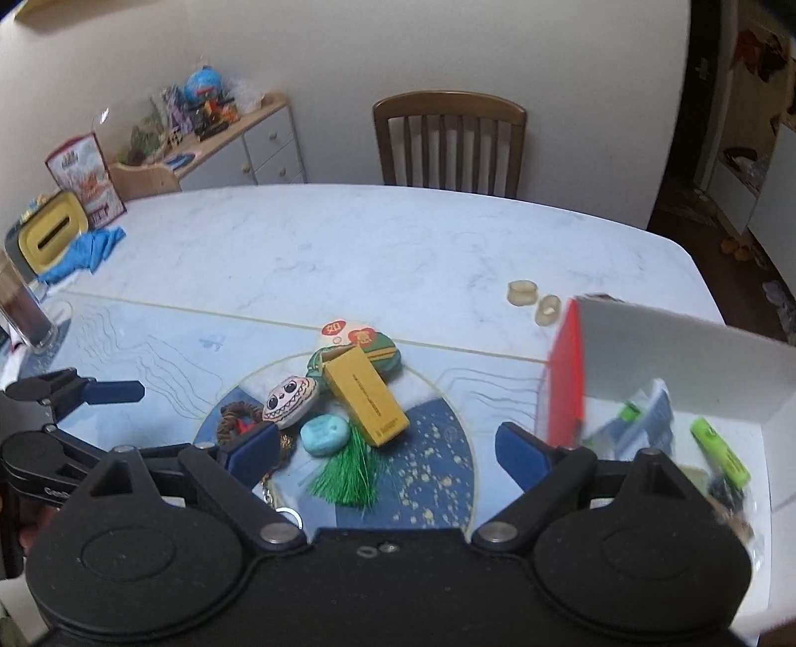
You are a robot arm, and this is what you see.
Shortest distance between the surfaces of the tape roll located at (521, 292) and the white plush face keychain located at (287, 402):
215 mm
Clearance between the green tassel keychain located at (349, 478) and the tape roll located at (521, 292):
208 mm
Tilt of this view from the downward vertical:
42°
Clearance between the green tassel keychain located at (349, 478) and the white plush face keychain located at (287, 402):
32 mm
